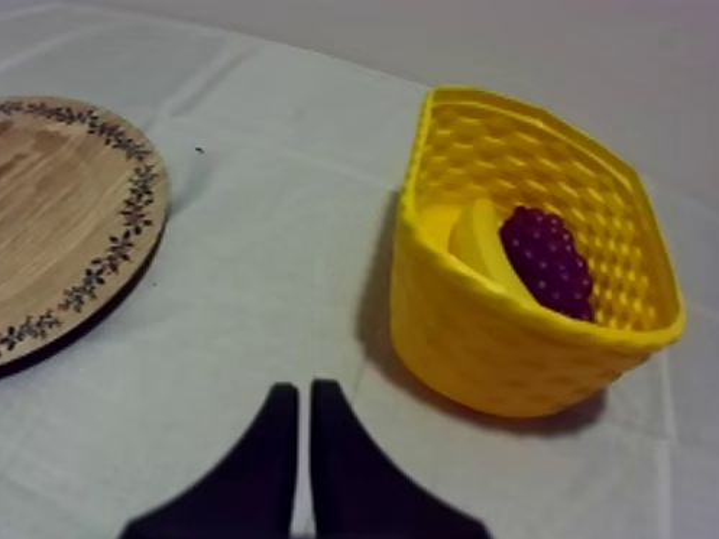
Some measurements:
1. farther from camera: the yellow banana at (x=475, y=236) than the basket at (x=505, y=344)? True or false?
True.
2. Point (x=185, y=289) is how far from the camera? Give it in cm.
34.3 centimetres, roughly.
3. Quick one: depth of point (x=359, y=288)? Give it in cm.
The depth is 38.0 centimetres.
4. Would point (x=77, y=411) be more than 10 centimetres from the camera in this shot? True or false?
True.
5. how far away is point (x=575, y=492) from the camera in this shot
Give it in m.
It's roughly 0.304 metres from the lens.
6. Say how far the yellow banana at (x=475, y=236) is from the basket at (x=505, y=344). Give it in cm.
My estimate is 12.6 centimetres.
